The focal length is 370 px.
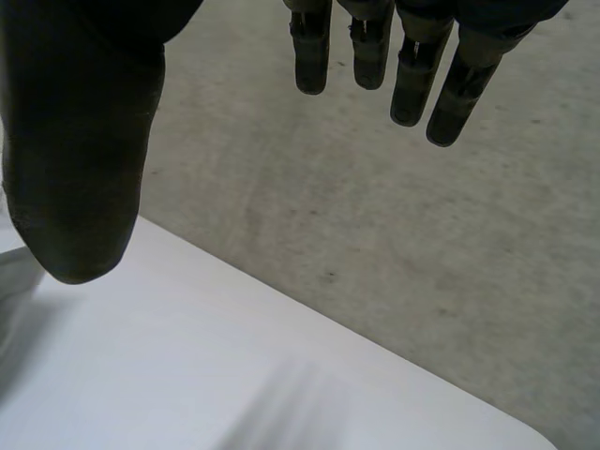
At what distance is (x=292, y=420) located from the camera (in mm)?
399

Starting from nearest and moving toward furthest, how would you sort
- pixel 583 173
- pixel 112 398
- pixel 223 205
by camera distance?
pixel 112 398 → pixel 583 173 → pixel 223 205

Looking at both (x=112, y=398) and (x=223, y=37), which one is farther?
(x=223, y=37)

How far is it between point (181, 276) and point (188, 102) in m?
0.353

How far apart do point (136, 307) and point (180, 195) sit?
335 millimetres

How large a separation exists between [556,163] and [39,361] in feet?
2.318

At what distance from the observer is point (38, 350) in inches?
13.65

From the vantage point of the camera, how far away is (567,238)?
1.855 feet

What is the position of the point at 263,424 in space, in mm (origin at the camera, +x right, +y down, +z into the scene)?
(-34, 207, 376)

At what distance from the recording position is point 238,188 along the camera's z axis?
0.723 m

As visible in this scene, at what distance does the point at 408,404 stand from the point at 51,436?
43.1 cm

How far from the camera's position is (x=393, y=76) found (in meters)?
0.617

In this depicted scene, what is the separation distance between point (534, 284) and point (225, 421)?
1.684 feet

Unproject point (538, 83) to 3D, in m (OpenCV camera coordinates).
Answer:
(0.370, -0.211, 0.559)

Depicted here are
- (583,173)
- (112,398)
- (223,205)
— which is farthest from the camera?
(223,205)

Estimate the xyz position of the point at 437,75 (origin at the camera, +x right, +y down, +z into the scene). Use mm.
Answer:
(230, -240, 600)

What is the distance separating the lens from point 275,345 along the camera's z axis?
524 mm

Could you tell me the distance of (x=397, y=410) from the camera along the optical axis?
1.627ft

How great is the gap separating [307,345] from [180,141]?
0.473 m

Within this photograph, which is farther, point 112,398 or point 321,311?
point 321,311

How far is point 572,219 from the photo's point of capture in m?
0.561

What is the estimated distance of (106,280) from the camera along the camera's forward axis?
1.649 feet

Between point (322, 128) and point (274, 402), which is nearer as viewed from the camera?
point (274, 402)
